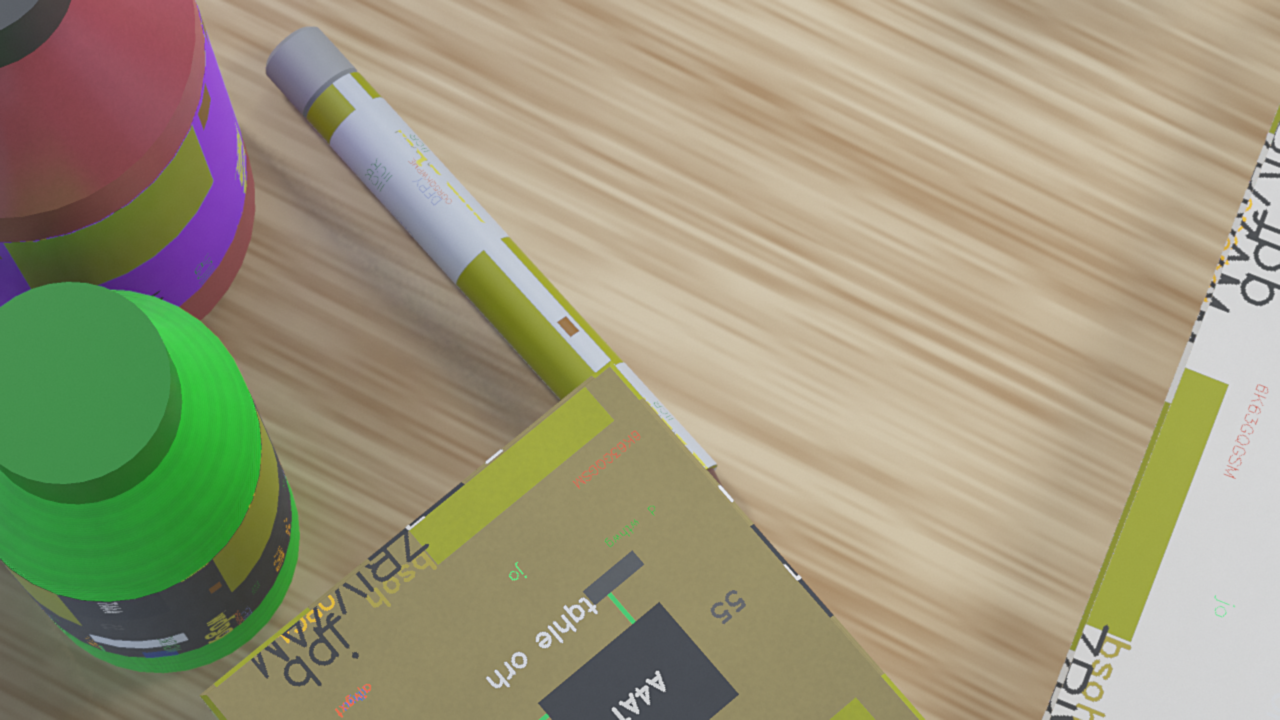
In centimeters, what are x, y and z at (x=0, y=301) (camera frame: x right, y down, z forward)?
(-10.6, -1.0, 56.4)

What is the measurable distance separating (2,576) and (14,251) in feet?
0.260

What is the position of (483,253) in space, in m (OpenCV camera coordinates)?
(-0.027, -0.018, 0.591)

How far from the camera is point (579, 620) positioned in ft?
1.502

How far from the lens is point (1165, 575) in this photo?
0.565m

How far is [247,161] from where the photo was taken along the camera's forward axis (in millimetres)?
598

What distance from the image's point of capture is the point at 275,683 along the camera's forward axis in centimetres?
45.6

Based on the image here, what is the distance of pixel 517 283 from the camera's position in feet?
1.935

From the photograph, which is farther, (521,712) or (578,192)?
(578,192)

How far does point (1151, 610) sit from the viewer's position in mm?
564

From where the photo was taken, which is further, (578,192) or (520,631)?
(578,192)

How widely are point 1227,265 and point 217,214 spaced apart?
17.1 centimetres

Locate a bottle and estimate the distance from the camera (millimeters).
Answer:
(137, 479), 496 millimeters

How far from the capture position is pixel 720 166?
609 mm

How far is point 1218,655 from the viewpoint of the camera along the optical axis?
0.562 meters

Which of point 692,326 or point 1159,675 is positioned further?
point 692,326

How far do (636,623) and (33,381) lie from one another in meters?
0.098

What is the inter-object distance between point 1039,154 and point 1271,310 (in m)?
0.056
